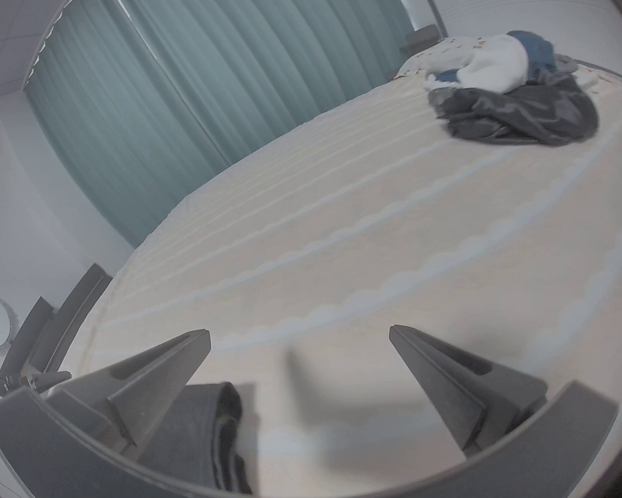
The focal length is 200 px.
The distance between the camera and point (356, 79) comes out to 1065 mm.
The distance of point (243, 267) from point (288, 77) is about 1404 mm.
The distance of point (356, 79) from point (473, 239) is about 1497 mm.
As the crow flies, point (228, 260) to point (344, 59) is 1498 mm.
Relative to point (228, 260), point (370, 101) is further back by 360 mm.
Checking point (243, 267) against point (473, 239), the one with less depth is point (473, 239).
Along the camera's viewing axis, point (288, 77) is 1029 mm out.
